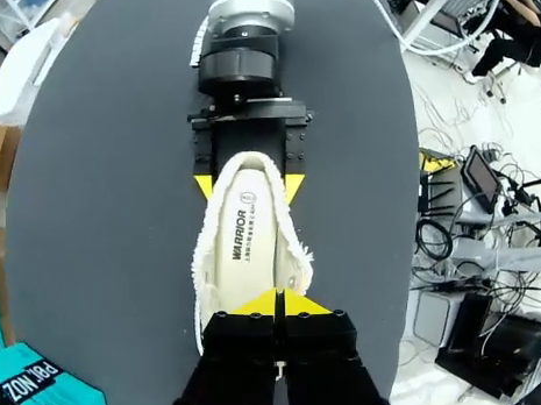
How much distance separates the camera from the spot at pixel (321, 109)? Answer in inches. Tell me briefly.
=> Maybe 11.8 inches.
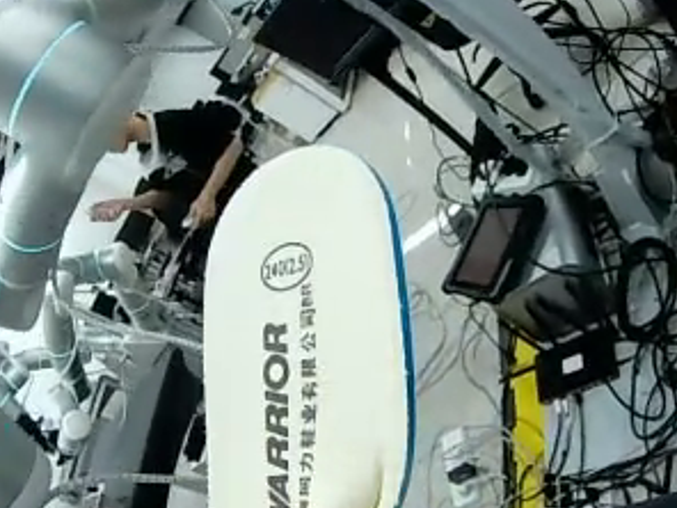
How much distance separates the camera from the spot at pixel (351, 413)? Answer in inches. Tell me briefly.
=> Maybe 4.2 inches.
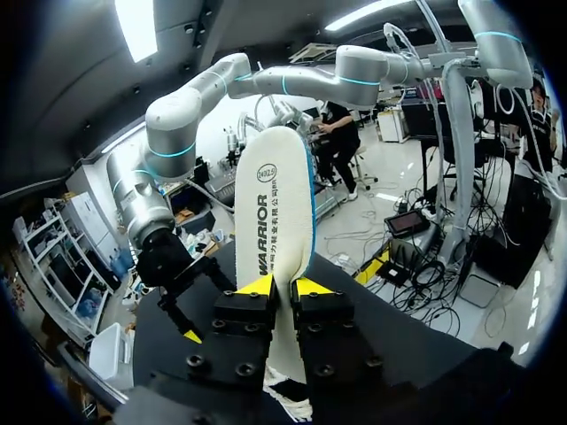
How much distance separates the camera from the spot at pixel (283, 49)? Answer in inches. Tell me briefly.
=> Maybe 144.6 inches.
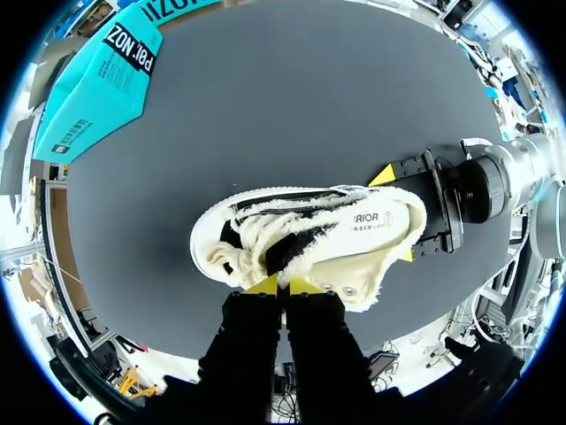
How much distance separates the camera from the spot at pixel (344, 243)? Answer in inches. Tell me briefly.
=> Maybe 7.2 inches.
